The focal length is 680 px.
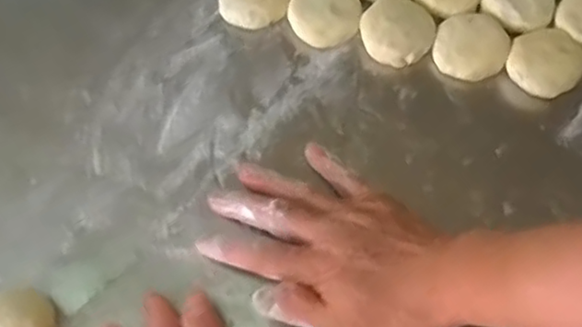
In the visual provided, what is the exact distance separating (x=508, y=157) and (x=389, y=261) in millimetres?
149

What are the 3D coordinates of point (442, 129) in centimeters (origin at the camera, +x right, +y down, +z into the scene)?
(11.2, -2.5, 49.6)

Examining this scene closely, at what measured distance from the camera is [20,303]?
0.432 m

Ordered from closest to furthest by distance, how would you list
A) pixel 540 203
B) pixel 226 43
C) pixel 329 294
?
pixel 329 294
pixel 540 203
pixel 226 43

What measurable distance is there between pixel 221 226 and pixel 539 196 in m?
0.229

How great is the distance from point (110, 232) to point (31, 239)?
0.054 metres

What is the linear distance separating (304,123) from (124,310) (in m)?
0.182

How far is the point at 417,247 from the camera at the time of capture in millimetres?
412

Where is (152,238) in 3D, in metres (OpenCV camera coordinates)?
(-0.096, 0.052, 0.481)

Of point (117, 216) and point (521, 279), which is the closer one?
point (521, 279)

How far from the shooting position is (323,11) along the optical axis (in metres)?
0.521

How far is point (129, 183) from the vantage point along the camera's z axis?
49.9 centimetres

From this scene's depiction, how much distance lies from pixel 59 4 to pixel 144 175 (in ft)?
0.538

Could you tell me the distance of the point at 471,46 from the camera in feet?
1.684

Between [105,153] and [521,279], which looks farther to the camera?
[105,153]

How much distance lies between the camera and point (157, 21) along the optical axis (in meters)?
0.547

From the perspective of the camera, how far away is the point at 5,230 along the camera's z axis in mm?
490

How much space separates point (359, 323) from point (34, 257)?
0.233 metres

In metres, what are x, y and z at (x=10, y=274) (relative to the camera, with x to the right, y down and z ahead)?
(-0.189, 0.075, 0.475)

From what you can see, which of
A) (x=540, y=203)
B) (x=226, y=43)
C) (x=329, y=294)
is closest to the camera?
(x=329, y=294)

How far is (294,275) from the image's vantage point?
0.426m

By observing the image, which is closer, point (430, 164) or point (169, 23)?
point (430, 164)

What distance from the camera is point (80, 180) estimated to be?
0.503m
